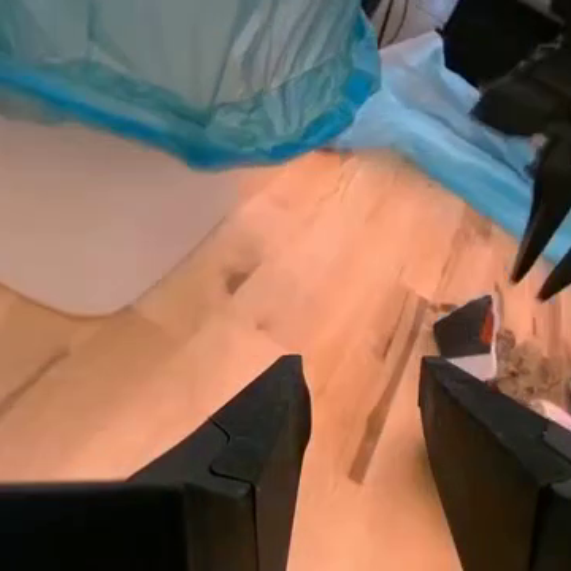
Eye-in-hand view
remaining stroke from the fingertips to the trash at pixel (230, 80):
0.099 meters
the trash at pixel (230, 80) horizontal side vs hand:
left
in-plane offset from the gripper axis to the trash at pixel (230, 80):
left: 0.041 meters, up: 0.064 meters
